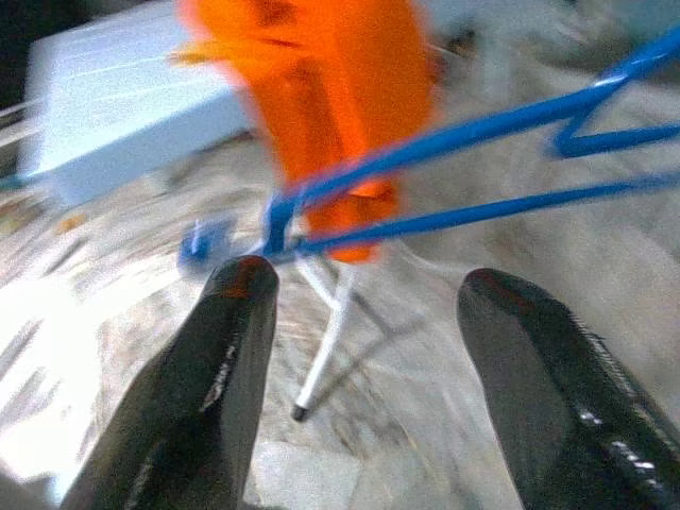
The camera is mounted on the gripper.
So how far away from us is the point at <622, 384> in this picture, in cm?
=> Somewhere near 6.0 cm.
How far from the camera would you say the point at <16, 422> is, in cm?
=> Around 108.0 cm.
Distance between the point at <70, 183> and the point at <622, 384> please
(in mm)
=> It's about 424 mm.
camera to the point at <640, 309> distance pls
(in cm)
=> The depth is 91.9 cm.
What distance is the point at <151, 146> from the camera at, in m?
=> Somewhere near 0.387 m.
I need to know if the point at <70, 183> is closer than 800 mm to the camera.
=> Yes
